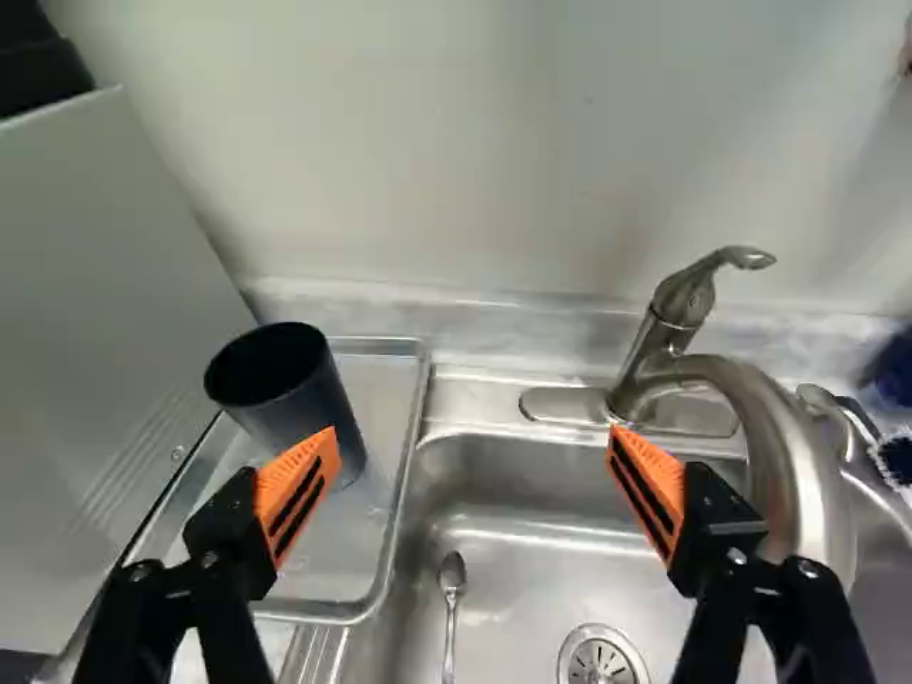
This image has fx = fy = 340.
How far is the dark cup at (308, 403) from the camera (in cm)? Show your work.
Actual span ≈ 16.4 cm
Opposite edges: (237, 338), (365, 456)
Span in pixels = √((365 - 237)² + (456 - 338)²) = 174 px
Distance = focal length × actual span / span in pixels = 340 × 16.4 / 174 = 32.0 cm
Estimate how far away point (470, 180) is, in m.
0.351
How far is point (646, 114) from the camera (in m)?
0.294
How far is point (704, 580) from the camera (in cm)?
9.8
